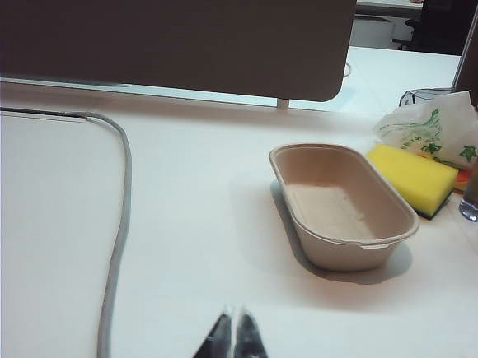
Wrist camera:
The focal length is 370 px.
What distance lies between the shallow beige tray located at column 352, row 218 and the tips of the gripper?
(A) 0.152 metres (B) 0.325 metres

B

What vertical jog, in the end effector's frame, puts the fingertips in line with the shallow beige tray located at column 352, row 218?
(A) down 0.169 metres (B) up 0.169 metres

A

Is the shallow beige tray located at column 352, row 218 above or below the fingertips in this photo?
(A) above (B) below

A

